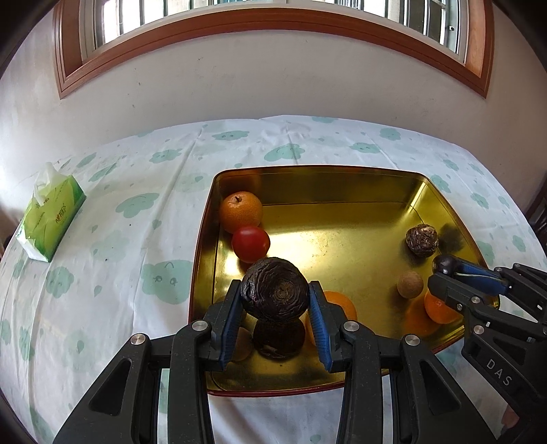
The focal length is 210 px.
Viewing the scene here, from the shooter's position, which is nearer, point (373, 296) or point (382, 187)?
point (373, 296)

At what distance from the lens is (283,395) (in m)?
0.076

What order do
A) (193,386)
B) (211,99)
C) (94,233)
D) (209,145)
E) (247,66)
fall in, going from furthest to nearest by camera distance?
(211,99) → (247,66) → (209,145) → (94,233) → (193,386)

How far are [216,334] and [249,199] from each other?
132mm

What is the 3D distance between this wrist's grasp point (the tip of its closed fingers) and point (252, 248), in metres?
0.044

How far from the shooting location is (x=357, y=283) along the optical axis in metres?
0.166

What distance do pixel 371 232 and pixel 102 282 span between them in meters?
0.285

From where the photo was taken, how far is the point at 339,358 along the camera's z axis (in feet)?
0.203

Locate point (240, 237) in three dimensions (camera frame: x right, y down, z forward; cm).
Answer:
(-2.7, 0.5, 16.4)

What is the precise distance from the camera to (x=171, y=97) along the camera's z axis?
44.1 cm

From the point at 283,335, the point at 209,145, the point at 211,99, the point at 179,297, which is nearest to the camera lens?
the point at 283,335

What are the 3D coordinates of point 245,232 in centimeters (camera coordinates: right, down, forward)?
(-2.3, 0.1, 16.5)

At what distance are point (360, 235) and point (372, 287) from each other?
2.27 inches

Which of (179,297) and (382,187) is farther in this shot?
(382,187)

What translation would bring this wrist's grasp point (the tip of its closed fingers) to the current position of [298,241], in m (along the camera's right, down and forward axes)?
(0.022, -0.025, 0.064)

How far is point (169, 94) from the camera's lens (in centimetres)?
43.2

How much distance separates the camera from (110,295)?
14.8 centimetres

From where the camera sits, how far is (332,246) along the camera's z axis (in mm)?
192

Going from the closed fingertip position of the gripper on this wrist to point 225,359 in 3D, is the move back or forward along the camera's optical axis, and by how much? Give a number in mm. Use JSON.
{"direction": "back", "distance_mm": 65}

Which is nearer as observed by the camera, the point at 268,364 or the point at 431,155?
the point at 268,364

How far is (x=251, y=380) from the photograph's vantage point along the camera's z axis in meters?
0.116

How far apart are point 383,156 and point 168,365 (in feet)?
1.269

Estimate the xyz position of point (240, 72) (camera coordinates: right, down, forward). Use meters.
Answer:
(-0.087, -0.402, 0.416)

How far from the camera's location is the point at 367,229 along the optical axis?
205mm

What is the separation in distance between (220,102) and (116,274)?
0.494 metres

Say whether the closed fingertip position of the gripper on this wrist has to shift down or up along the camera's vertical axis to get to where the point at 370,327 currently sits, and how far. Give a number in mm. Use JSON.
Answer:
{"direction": "down", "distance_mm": 40}

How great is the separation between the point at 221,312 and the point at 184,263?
0.109 metres
